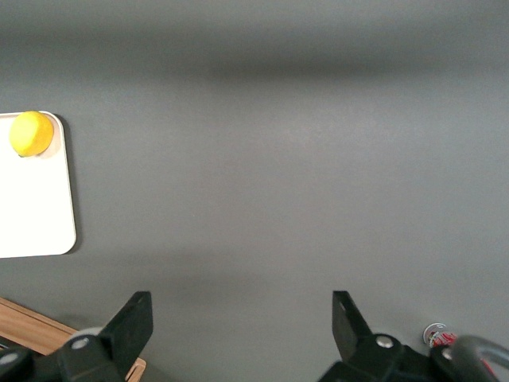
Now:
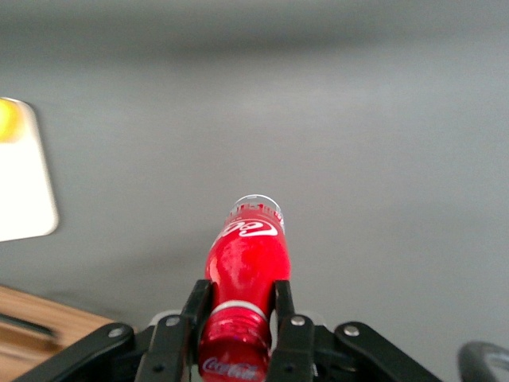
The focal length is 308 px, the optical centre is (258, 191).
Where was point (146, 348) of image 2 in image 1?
on the gripper
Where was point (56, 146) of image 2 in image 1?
[83, 163]
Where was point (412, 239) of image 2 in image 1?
[462, 293]
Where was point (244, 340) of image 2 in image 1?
moved
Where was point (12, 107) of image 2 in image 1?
[41, 119]
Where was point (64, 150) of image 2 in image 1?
[91, 168]
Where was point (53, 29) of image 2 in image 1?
[93, 42]
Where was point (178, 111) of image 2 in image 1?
[214, 135]
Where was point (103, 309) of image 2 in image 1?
hidden
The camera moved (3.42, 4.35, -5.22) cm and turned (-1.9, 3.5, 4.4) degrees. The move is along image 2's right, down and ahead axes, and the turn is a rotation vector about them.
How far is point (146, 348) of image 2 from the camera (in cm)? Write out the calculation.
In image 1: it moves with the camera, so can't triangulate
Estimated depth: about 9.7 cm
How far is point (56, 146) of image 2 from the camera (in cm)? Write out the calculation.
In image 1: (83, 163)
Lens distortion: small
Without the rotation = (83, 163) rotated by (1.9, -3.5, -4.4) degrees = (55, 166)
Disparity in y = 166 - 146 = 20 px
Pixels from centre = 166 - 191 = -25 px
Depth = (focal length * move down - pixels from centre * move ahead) / disparity = (308 * 4.35 - (-25) * (-5.22)) / 20 = (1339.8 - 130.5) / 20 = 1209.3 / 20 = 60.5 cm
